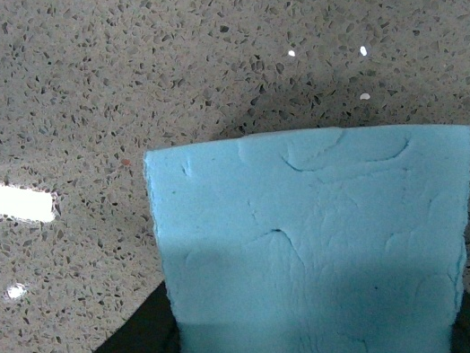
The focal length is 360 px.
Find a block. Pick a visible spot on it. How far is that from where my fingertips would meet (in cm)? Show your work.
Where the fingertips would meet: at (290, 244), depth ≈ 10.0 cm
Block: at (312, 244), depth ≈ 6.9 cm
Ahead = object depth - fingertip depth = 6.9 - 10.0 = -3.1 cm
Right of the fingertips ≈ 0.2 cm
Down from the fingertips ≈ -0.7 cm
Straight-line distance = sqrt(ahead^2 + right^2 + down^2) = sqrt((-3.1)^2 + 0.2^2 + (-0.7)^2) = 3.2 cm
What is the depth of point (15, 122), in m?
0.14
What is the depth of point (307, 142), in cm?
6.7
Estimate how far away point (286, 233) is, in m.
0.07
